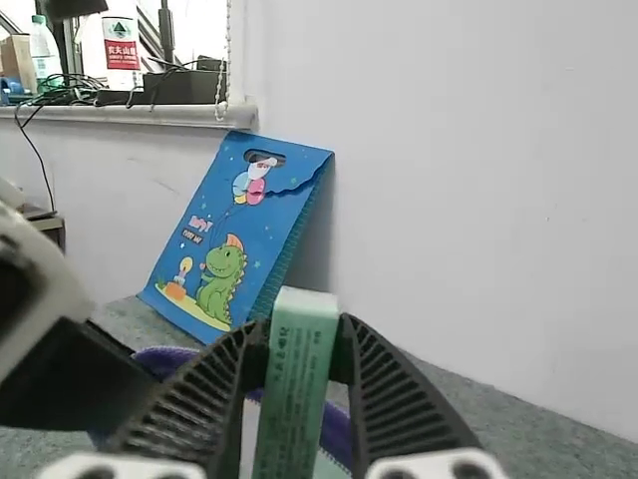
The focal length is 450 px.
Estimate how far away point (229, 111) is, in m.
0.59
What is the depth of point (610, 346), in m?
0.39
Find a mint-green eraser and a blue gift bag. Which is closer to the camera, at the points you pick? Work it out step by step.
Mint-green eraser: at (294, 390), depth: about 11.6 cm
Blue gift bag: at (240, 250), depth: about 54.0 cm
Compare the depths: 11.6 < 54.0
Closer: mint-green eraser
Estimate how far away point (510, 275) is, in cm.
43.0
